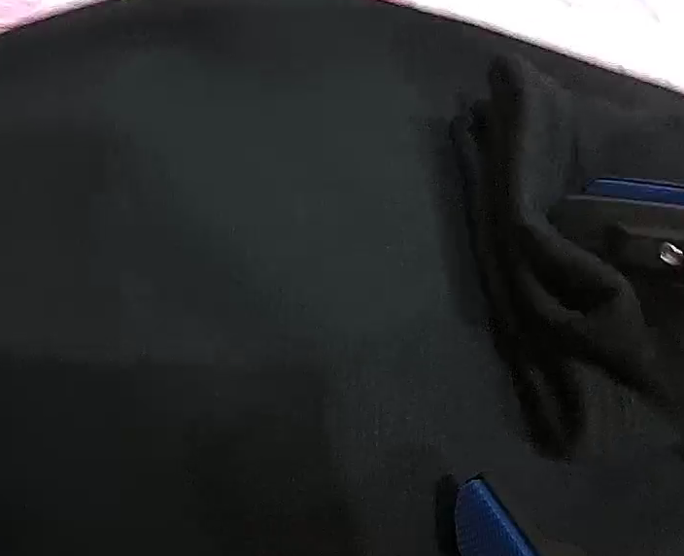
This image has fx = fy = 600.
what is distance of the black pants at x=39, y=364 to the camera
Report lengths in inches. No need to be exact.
About 5 in from the camera.
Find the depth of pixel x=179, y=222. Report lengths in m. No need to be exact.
0.15 m, roughly.
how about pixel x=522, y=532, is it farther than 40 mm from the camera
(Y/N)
Y
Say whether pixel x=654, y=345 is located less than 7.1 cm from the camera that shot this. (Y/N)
N
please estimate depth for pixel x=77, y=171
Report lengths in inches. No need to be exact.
Roughly 6 in from the viewpoint.
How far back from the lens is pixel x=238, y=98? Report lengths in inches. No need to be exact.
Approximately 7 in.
